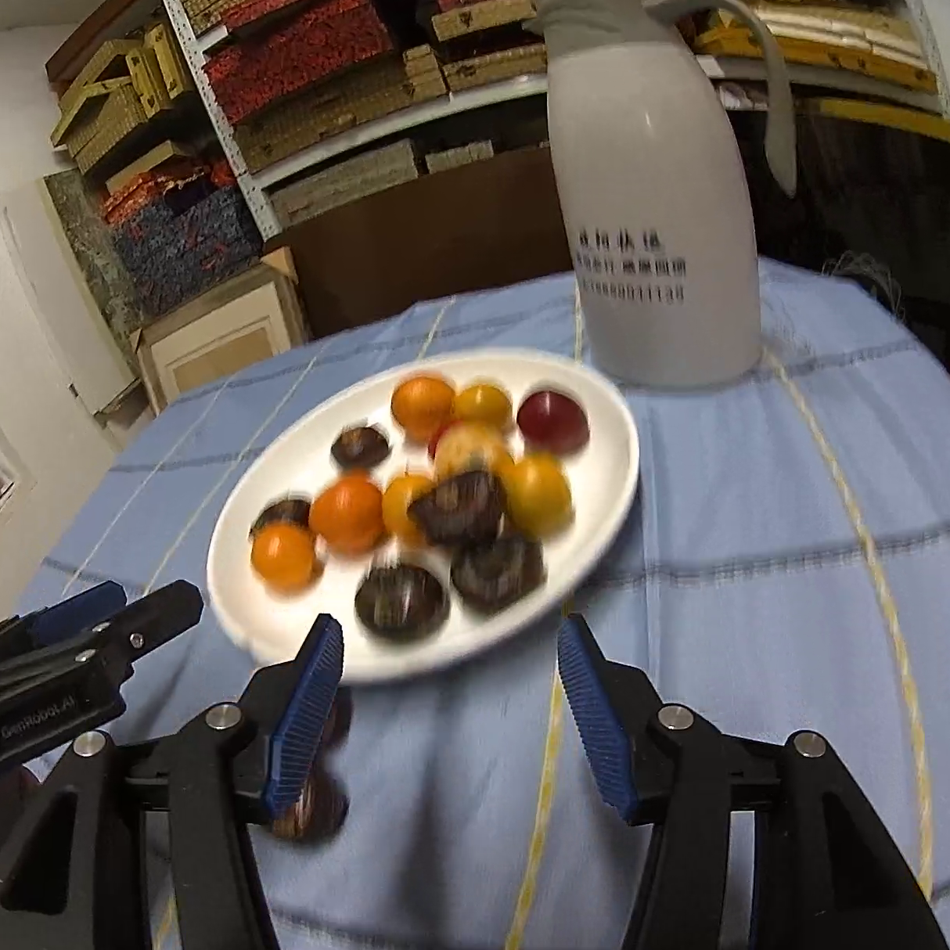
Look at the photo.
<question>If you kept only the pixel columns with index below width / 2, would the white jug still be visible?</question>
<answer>No</answer>
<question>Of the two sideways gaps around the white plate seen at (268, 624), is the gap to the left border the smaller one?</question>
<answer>Yes</answer>
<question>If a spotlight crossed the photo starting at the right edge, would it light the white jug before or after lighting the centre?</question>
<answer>Before</answer>
